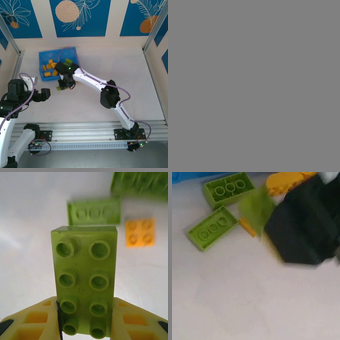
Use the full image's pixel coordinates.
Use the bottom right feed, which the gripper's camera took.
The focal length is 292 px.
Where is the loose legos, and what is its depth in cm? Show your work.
Location: (211, 227)
Opposite edges: (204, 218), (219, 237)
Size in the image = √((219 - 204)² + (237 - 218)²) = 24 px
True size ≈ 3.0 cm
Distance from the camera = focal length × true size / size in the image = 292 × 3.0 / 24 = 36.5 cm
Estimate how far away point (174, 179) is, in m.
0.361
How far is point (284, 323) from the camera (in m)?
0.367
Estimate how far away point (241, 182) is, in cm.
39.9
